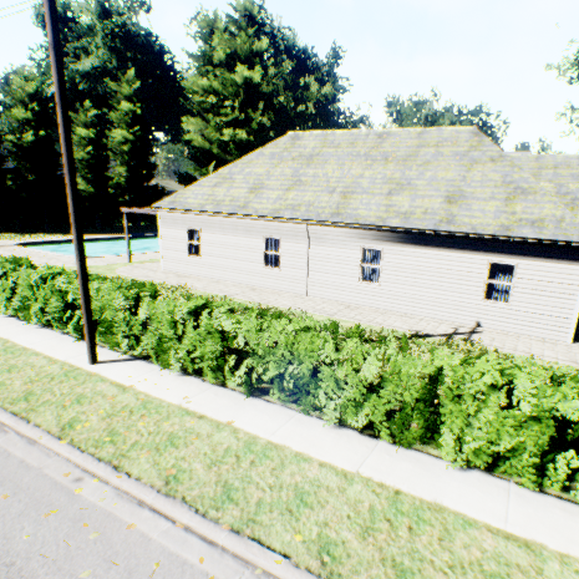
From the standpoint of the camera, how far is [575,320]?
12.7 meters

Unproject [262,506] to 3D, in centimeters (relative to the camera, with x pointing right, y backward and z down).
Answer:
(-37, -549, 308)

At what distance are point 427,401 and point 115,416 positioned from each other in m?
5.88

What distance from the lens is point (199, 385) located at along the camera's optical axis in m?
9.19

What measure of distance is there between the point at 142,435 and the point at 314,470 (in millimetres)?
3184

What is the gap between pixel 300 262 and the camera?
60.4ft

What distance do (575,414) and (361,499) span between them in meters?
3.37

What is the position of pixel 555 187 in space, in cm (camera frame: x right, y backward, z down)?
(1007, -1447, -383)

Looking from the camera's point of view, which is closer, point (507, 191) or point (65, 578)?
point (65, 578)

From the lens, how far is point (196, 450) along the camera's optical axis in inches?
267

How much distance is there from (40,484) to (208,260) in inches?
630

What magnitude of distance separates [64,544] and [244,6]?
52444mm

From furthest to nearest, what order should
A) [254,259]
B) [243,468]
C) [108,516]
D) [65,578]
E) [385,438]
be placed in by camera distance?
[254,259], [385,438], [243,468], [108,516], [65,578]

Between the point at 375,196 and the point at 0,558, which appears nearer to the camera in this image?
the point at 0,558

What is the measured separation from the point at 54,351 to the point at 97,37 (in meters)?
52.5

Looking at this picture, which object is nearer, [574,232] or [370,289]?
[574,232]

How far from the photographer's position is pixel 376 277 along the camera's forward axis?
16871mm

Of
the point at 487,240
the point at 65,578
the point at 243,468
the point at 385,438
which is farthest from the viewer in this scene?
the point at 487,240

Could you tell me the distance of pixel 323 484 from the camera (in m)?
5.90

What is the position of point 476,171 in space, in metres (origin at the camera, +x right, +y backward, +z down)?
(7.67, -16.03, -4.80)

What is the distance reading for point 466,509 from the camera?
536 cm

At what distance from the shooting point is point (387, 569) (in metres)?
4.45

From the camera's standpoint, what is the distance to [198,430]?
7.38 metres
